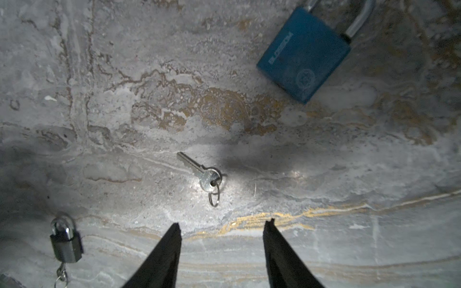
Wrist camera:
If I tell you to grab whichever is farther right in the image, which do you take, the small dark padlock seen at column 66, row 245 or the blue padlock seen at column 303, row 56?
the blue padlock
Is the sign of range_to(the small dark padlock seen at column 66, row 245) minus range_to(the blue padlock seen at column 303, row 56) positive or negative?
positive
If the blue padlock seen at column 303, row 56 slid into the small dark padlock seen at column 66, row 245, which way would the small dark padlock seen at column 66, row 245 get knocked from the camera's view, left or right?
left
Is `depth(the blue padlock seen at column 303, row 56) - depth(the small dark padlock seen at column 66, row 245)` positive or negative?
negative
